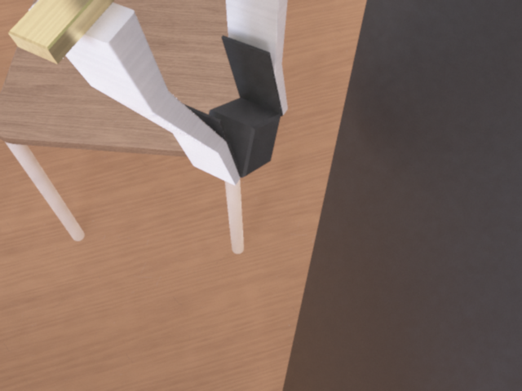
Distance (pixel (20, 88), the block at (249, 132))	0.896 m
Distance (pixel (183, 308), pixel (243, 8))	1.147 m
Distance (pixel (277, 73), pixel (289, 21))	1.540 m
Distance (pixel (289, 116), pixel (340, 105))	0.143 m
